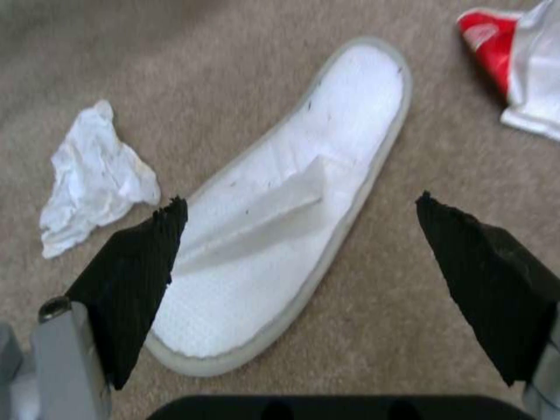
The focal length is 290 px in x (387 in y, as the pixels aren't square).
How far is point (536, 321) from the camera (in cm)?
7.1
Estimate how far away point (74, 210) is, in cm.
23.4
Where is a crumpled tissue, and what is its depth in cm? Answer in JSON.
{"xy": [93, 175], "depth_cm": 24.6}
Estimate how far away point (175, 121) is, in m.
0.27
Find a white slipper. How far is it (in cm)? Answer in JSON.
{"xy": [280, 222], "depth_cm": 19.2}
